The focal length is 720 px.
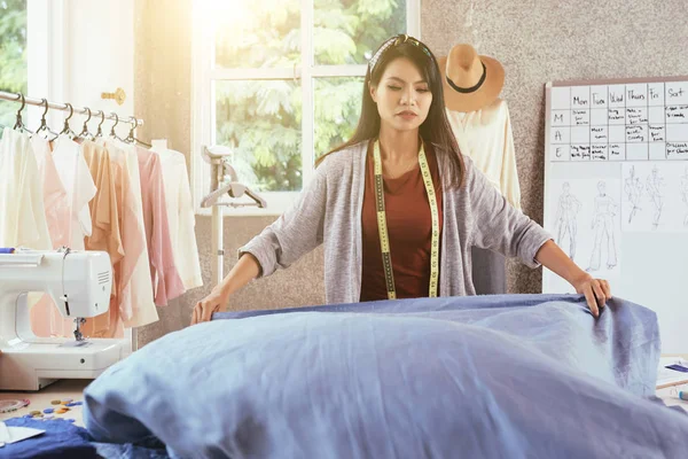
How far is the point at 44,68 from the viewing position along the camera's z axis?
348 centimetres

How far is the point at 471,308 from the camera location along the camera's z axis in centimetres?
137

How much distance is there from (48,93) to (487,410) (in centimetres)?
337

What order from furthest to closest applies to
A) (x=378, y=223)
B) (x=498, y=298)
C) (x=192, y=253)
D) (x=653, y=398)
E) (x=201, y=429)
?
1. (x=192, y=253)
2. (x=378, y=223)
3. (x=498, y=298)
4. (x=653, y=398)
5. (x=201, y=429)

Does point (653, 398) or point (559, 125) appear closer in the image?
point (653, 398)

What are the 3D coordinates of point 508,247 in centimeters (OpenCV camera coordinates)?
(41, 4, 180)

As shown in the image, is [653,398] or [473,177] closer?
[653,398]

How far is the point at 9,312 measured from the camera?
4.86ft

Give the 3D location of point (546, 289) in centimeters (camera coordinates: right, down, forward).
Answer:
(100, 30, 355)

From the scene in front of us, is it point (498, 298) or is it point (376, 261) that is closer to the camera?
point (498, 298)

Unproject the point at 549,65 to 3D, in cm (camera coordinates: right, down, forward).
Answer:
(107, -85, 376)

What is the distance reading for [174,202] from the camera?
11.3 ft

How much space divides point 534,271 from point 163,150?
1.99 m

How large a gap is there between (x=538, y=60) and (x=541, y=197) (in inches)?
28.2

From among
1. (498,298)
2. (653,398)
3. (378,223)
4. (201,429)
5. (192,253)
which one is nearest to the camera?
(201,429)

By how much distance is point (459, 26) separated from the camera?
380 centimetres

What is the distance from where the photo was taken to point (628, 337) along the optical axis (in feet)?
4.08

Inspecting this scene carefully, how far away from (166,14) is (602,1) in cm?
232

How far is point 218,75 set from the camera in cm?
396

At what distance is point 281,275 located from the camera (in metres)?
3.88

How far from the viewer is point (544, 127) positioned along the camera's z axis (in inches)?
149

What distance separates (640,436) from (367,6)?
358 cm

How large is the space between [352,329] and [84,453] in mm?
337
